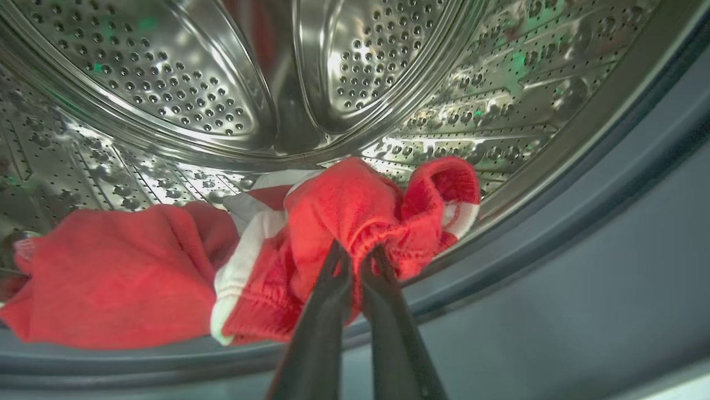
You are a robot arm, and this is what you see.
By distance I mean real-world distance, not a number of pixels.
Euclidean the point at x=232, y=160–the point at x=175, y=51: 5.4 inches
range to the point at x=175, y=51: 11.9 inches
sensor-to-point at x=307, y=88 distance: 14.2 inches
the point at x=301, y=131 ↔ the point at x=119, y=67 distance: 8.4 inches
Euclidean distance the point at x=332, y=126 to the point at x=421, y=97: 5.1 inches
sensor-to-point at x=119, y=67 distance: 11.8 inches
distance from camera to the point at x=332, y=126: 16.1 inches
